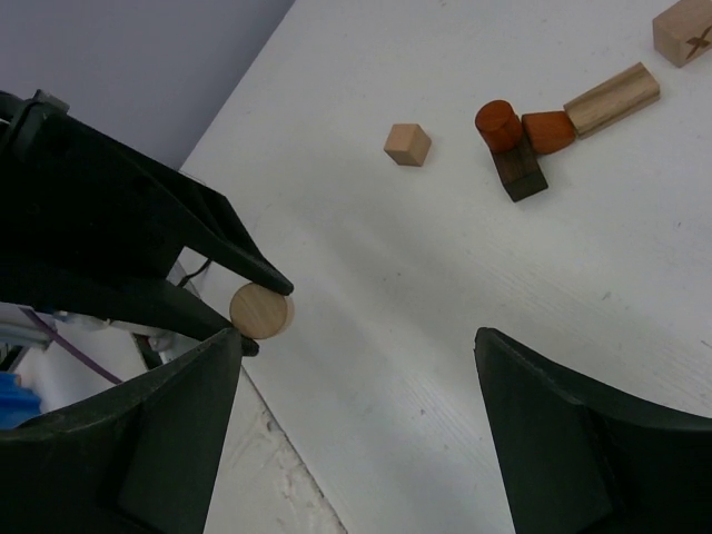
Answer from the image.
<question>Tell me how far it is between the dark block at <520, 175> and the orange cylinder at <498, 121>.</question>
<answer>4.2 centimeters</answer>
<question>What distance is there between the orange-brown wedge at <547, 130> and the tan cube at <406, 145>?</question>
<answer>Roughly 12.3 centimeters.</answer>
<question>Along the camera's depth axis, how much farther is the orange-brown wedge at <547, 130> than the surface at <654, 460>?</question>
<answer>Depth difference is 27.6 centimeters.</answer>
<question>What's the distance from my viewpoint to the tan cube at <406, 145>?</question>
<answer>Estimated at 40.1 centimeters.</answer>
